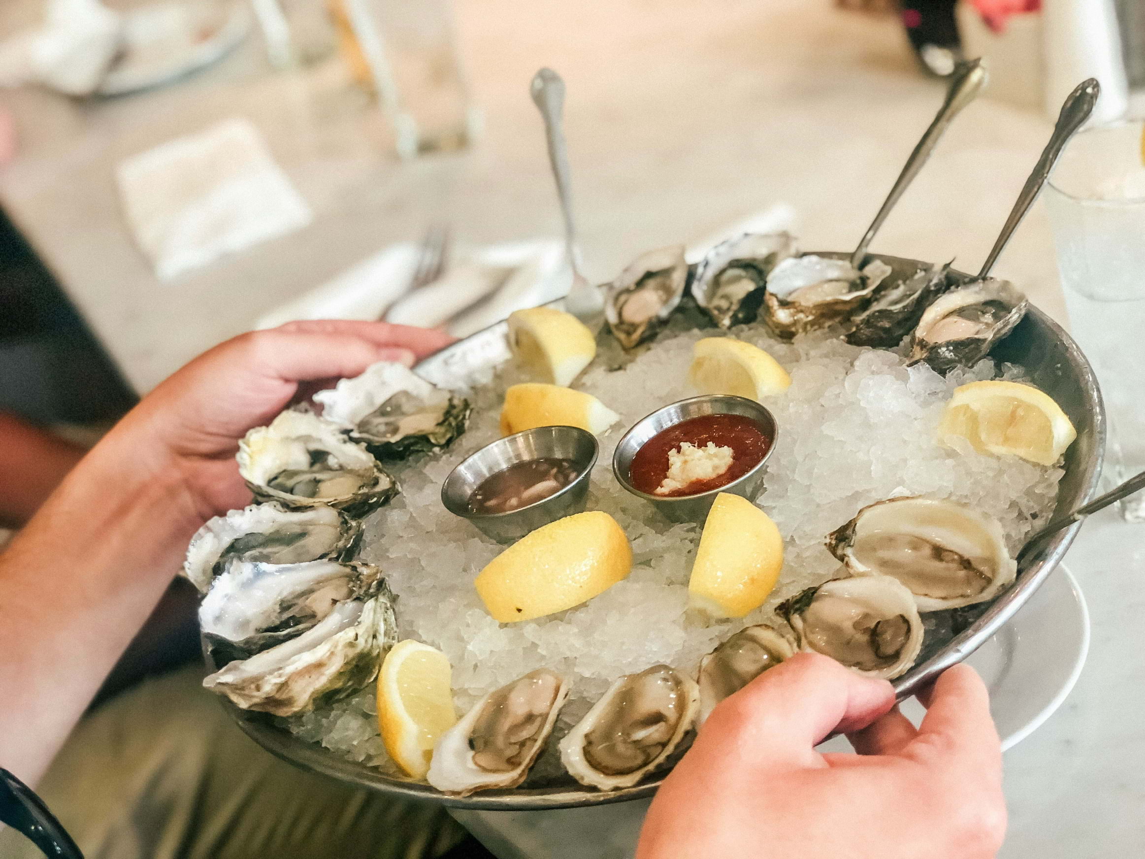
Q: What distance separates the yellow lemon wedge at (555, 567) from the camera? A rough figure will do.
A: 52 centimeters
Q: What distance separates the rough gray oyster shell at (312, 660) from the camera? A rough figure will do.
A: 50 centimeters
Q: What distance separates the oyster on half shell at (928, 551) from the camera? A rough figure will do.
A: 50 centimeters
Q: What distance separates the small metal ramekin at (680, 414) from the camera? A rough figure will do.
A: 60 centimeters
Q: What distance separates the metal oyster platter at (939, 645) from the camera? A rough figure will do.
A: 47 centimeters
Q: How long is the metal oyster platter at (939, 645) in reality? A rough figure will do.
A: 33 centimeters
